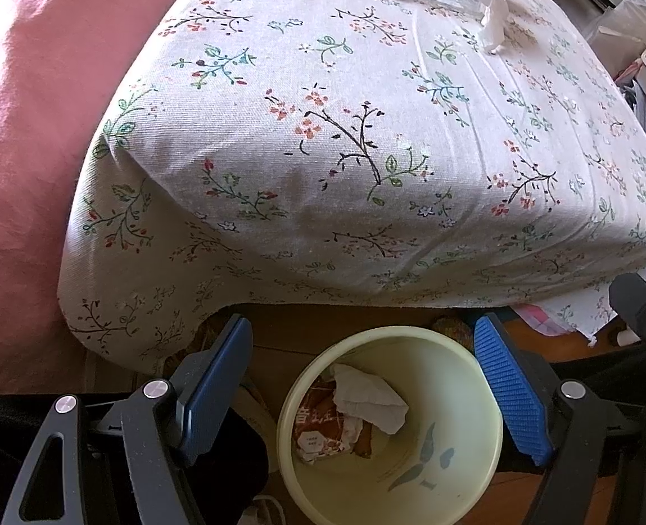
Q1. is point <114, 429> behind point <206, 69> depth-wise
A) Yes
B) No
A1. B) No

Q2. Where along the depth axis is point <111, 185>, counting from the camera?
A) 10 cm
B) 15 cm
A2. B) 15 cm

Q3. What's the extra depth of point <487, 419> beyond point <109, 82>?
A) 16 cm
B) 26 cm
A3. A) 16 cm

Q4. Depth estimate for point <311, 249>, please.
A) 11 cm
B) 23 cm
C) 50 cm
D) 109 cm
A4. B) 23 cm

